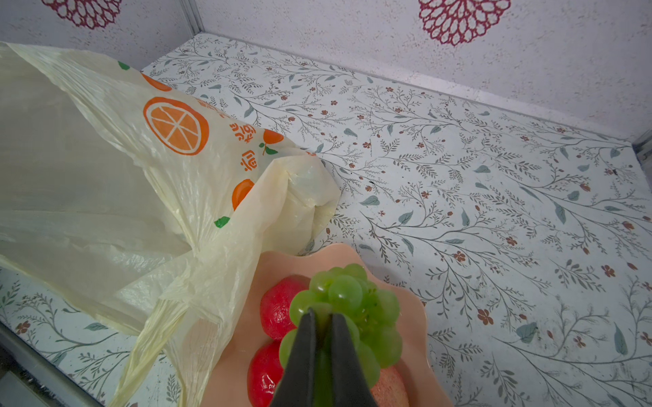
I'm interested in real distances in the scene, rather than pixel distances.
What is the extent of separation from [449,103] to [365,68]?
23.8 cm

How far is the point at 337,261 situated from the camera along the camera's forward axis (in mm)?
271

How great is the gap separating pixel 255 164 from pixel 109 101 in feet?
0.459

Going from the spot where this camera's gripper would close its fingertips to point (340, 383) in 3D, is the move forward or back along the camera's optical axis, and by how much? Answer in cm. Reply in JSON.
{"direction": "back", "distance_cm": 3.4}

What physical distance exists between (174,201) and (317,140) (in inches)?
12.40

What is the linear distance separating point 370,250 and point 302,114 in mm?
324

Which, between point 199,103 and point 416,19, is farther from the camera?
point 416,19

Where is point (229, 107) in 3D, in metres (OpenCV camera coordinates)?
(-0.217, -0.198, 0.526)

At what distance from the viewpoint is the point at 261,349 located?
0.235m

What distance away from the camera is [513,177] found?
0.424 metres

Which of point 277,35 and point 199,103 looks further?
point 277,35

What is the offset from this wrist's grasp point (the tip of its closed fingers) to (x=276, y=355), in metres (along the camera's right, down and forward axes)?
(-0.046, 0.091, 0.126)

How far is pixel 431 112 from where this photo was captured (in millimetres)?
524

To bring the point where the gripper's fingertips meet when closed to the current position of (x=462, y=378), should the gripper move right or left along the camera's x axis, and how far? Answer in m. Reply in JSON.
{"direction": "right", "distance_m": 0.159}

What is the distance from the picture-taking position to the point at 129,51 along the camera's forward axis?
0.609 m

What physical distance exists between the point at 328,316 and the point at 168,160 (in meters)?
0.185

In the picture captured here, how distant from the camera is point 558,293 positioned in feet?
1.032

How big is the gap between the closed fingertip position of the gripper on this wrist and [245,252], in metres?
0.130

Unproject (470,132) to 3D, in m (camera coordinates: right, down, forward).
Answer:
(0.316, -0.134, 0.490)

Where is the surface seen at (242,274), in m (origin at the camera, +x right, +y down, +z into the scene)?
(-0.070, 0.060, 0.197)

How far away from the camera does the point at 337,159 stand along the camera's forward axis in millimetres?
439

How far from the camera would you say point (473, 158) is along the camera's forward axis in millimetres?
448

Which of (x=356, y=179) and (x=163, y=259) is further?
(x=356, y=179)

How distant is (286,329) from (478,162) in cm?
44.4

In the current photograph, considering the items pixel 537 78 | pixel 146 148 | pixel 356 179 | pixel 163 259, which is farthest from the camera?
pixel 537 78

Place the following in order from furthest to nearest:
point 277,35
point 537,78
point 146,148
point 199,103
point 277,35 → point 537,78 → point 199,103 → point 146,148

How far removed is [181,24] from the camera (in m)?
0.706
